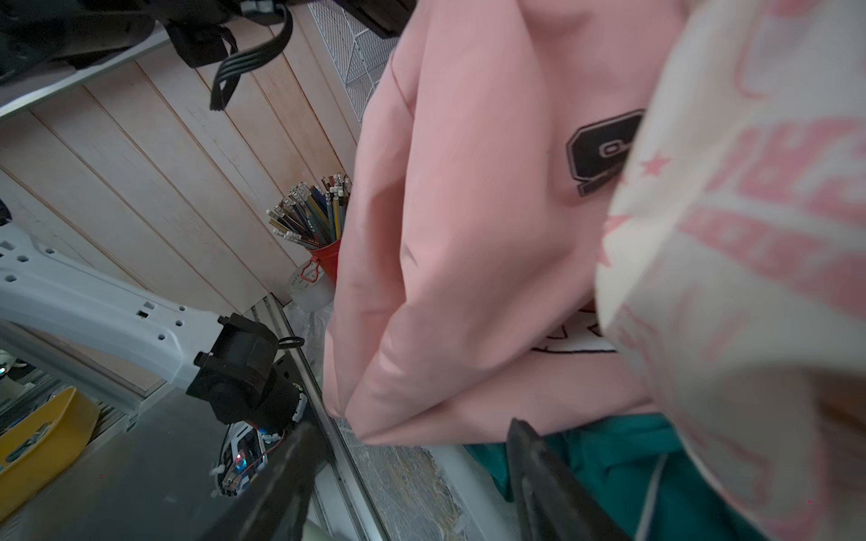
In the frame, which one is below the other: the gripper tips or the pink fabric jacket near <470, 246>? the gripper tips
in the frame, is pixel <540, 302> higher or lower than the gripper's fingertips higher
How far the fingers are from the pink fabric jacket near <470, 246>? about 0.06 meters
